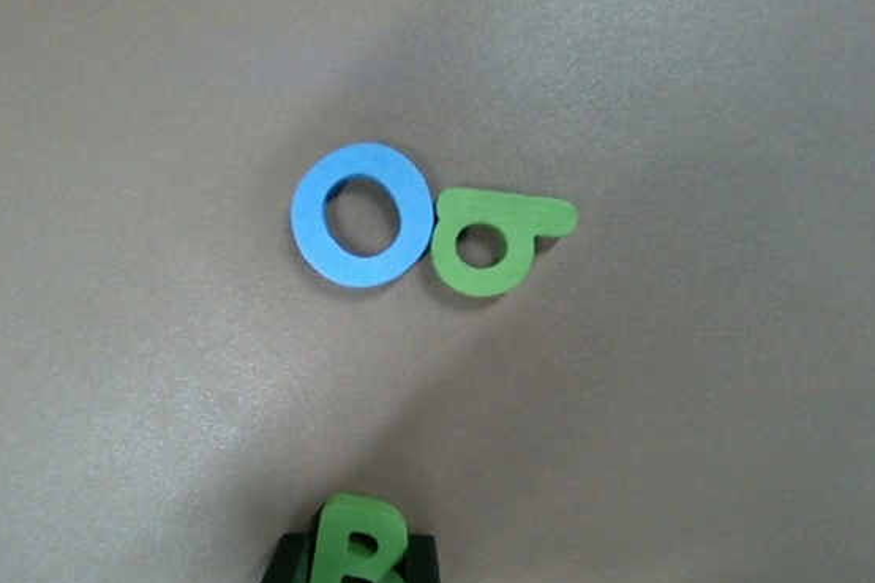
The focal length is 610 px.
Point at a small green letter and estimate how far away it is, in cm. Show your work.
Location: (521, 217)
Edges: (496, 294), (508, 193)
Apparent size = √((508 − 496)² + (294 − 193)²) = 102 px
True size ≈ 2.3 cm
Depth = focal length × true size ÷ apparent size = 610 × 2.3 ÷ 102 = 13.8 cm
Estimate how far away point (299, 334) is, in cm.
15.1
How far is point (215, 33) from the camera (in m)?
0.143
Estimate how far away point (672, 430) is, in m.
0.154
